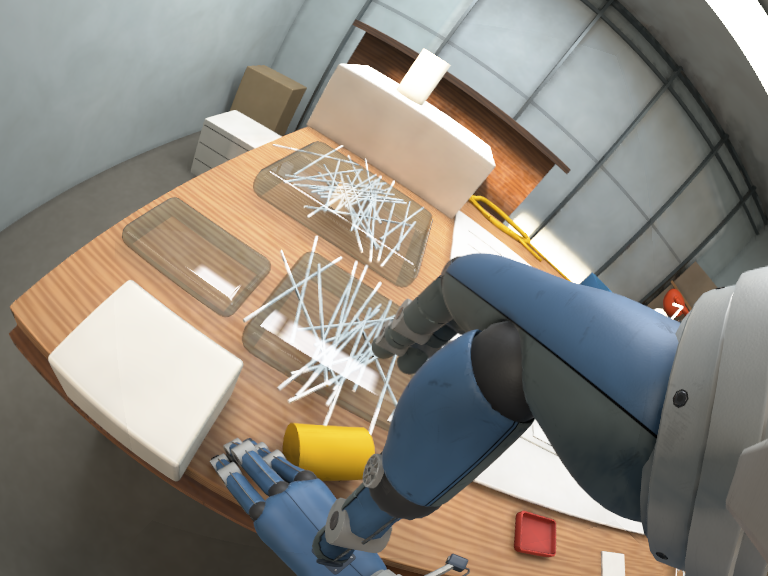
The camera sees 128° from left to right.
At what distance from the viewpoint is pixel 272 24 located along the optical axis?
6.719 ft

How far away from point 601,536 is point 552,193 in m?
2.637

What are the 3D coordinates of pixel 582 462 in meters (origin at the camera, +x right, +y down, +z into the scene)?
(0.051, 0.045, 0.071)

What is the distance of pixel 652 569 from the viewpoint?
668 mm

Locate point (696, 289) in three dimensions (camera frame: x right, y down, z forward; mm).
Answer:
(2890, 14, 2251)

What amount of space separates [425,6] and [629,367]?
116.02 inches

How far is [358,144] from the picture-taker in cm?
138.3

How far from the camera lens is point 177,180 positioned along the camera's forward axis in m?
1.790

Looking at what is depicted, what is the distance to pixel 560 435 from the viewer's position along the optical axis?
0.079 m

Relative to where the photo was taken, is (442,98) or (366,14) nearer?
(442,98)

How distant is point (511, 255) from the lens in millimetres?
1577

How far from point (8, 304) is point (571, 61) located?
3.701 meters

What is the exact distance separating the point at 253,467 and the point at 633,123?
10.491 feet

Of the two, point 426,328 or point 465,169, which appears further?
point 465,169

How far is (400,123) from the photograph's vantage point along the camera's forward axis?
1.293 metres

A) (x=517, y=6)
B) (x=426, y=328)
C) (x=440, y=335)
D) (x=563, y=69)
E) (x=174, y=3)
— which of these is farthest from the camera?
(x=563, y=69)

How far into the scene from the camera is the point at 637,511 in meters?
0.061

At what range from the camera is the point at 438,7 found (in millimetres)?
2003

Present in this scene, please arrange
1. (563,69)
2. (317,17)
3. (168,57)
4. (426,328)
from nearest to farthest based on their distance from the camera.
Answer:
(426,328) → (168,57) → (563,69) → (317,17)

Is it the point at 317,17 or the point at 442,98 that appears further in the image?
the point at 317,17

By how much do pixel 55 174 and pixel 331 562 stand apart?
2.046m

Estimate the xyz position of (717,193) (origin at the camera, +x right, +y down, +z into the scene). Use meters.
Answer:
(3.197, -0.906, 2.095)

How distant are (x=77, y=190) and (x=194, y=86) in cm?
105.5
